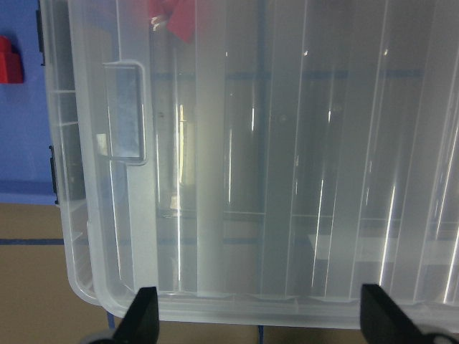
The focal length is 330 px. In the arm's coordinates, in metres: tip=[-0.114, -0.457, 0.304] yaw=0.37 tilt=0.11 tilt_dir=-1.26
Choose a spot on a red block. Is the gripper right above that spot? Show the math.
Red block: pixel (10, 61)
Spot straight below the gripper: (243, 165)
Error right in the image ≈ -0.289 m
Error up in the image ≈ 0.143 m
Image right, in the arm's axes = (cos(yaw), sin(yaw)) = (cos(0.37), sin(0.37)) = (0.932, 0.362)
Image up, in the arm's axes = (-sin(yaw), cos(yaw)) = (-0.362, 0.932)
Move = error right × image right + error up × image up = -0.289 × (0.932, 0.362) + 0.143 × (-0.362, 0.932) = (-0.321, 0.029) m
Target = tip + move = (-0.114, -0.457) + (-0.321, 0.029) = (-0.435, -0.428) m
Length of the move = √((-0.321)² + 0.029²) = 0.322 m
Lined up (within 0.02 m)? 0.322 ≥ 0.02, so no
